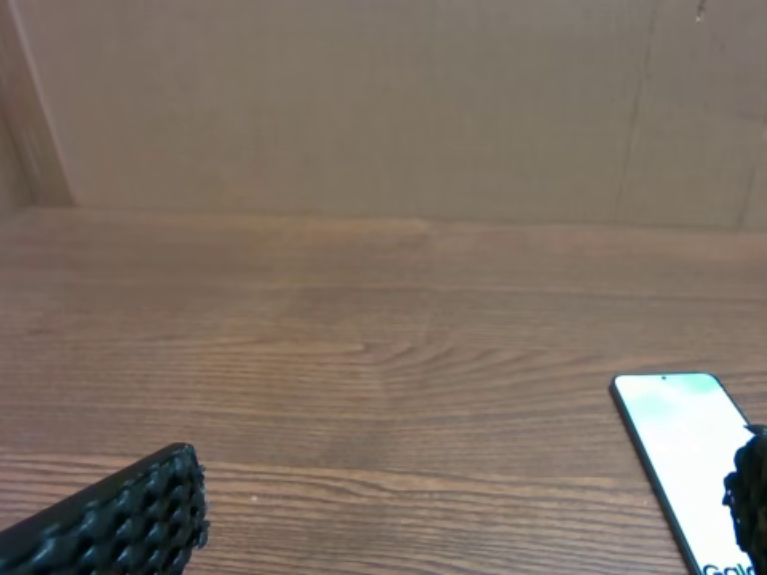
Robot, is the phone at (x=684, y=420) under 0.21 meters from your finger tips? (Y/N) N.
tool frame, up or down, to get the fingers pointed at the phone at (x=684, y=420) Down.
